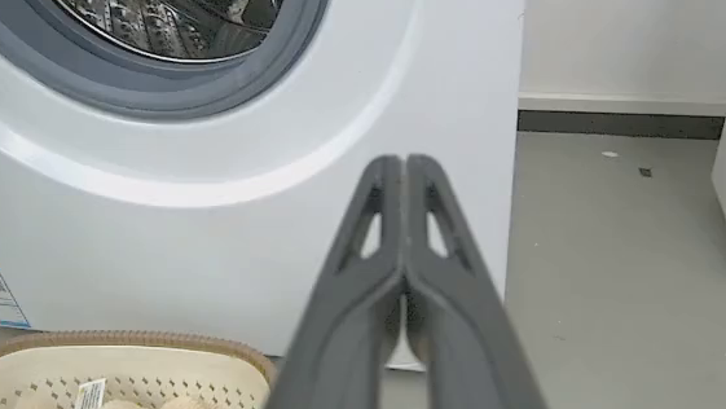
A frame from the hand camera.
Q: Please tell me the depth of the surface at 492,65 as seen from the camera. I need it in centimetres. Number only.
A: 43.5
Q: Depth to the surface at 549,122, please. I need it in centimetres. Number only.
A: 102.3
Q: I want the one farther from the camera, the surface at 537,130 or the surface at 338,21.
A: surface at 537,130
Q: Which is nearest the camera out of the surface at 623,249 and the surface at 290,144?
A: surface at 290,144
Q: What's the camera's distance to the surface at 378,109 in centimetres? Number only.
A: 48.2
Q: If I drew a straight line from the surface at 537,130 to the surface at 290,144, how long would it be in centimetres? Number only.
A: 61.7
